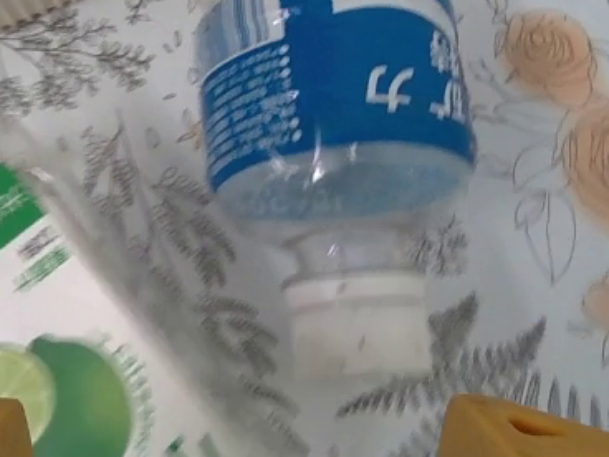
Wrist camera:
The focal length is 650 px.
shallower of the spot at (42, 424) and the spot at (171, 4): The spot at (42, 424).
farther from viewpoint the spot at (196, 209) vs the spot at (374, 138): The spot at (196, 209).
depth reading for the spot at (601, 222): 19 cm.
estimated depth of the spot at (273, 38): 14 cm.
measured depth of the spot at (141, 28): 20 cm.
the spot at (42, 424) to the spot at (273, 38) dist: 9 cm.
